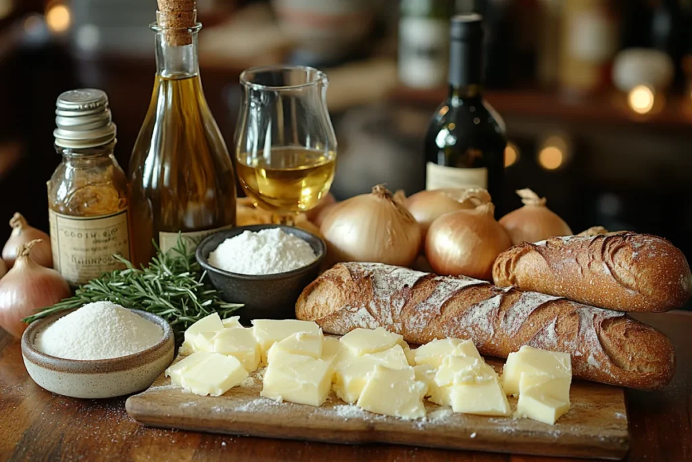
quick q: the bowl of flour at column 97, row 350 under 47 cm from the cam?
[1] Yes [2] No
[2] No
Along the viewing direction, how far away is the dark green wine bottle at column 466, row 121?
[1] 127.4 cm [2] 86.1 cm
[1] 127.4 cm
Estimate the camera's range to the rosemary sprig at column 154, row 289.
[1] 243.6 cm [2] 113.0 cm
[2] 113.0 cm
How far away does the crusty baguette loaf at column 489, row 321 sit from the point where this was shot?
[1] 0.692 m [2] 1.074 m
[2] 1.074 m
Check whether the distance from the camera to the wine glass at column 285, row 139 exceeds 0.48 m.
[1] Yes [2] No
[1] Yes
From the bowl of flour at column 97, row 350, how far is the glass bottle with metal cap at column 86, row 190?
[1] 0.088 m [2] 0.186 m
[2] 0.186 m
